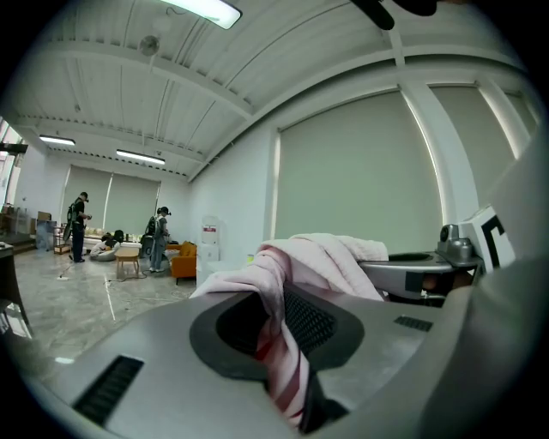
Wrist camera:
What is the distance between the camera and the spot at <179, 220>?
3.98 metres

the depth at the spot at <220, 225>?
2.10 metres

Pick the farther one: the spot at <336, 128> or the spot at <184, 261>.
the spot at <184, 261>

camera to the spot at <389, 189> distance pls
0.78 metres

